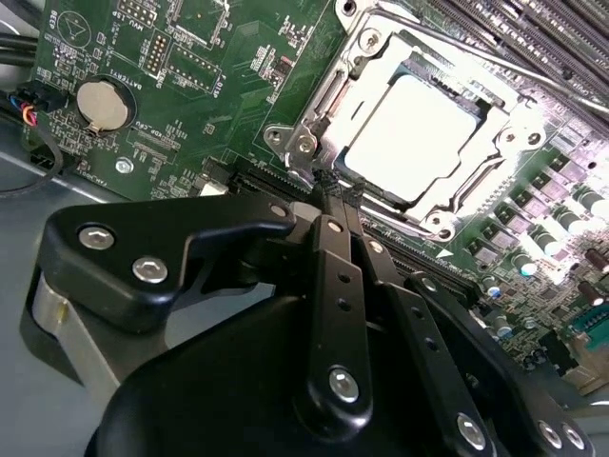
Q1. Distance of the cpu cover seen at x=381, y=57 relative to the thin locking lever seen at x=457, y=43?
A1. 29 millimetres

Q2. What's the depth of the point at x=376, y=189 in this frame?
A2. 167 millimetres

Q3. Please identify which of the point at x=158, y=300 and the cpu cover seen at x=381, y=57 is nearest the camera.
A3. The point at x=158, y=300

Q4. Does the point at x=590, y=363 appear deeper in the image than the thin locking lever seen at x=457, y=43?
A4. Yes

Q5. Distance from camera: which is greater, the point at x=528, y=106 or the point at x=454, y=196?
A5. The point at x=454, y=196

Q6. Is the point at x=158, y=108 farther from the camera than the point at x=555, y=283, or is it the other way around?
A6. The point at x=555, y=283

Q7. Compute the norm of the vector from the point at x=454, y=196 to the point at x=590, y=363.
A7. 131 millimetres

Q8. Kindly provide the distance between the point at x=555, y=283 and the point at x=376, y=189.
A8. 116 millimetres

